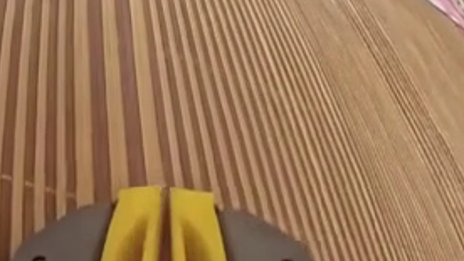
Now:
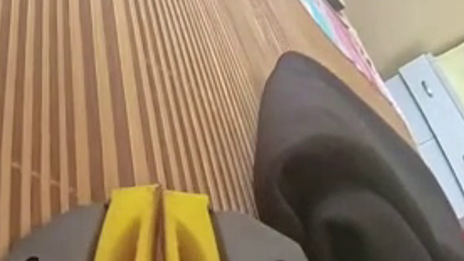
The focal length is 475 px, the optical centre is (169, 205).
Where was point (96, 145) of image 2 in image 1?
[96, 146]
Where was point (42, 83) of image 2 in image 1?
[37, 92]
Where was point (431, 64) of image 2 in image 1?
out of view
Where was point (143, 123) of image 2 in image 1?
[157, 115]
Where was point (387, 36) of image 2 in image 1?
out of view
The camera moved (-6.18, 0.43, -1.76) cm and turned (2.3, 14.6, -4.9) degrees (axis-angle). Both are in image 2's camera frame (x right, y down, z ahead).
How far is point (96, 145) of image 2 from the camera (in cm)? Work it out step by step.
Match in image 1: (96, 146)
Lens distortion: small
Without the rotation = (96, 146) rotated by (-2.3, -14.6, 4.9) degrees = (-30, 150)
Disparity in x = -30 − 96 = -126 px
Pixels from centre = -30 − 169 = -199 px
Depth = (focal length × move right − pixels from centre × move ahead) ÷ disparity = (475 × (-6.18) − (-199) × (-1.76)) ÷ (-126) = (-2935.5 − 350.24) ÷ (-126) = -3285.74 ÷ (-126) = 26.1 cm
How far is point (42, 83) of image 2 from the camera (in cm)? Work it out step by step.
Match in image 1: (37, 92)
Lens distortion: too large to triangulate
Depth by eye ≈ 24.9 cm
